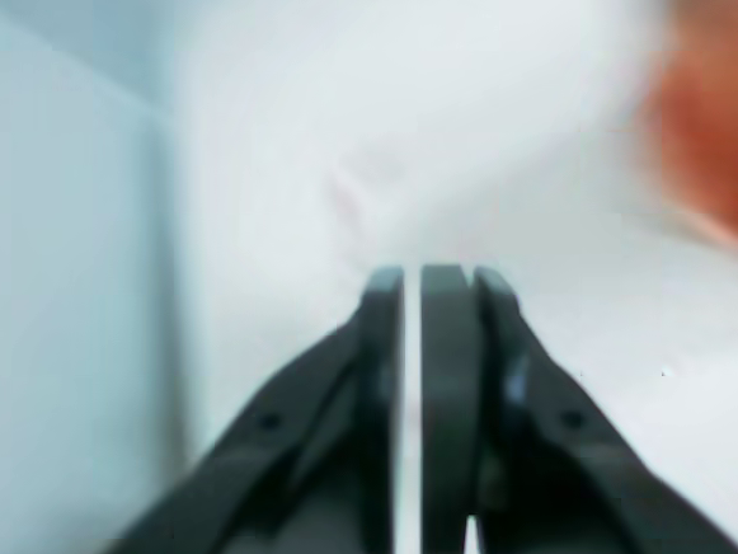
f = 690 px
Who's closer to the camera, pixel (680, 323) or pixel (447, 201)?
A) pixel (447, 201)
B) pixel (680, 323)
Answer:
B
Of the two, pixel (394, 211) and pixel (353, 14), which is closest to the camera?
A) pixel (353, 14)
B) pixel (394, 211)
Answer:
B
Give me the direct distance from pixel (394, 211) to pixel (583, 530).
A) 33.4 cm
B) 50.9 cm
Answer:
A
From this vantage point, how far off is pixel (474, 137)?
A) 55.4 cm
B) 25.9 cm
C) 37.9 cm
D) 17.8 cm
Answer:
C
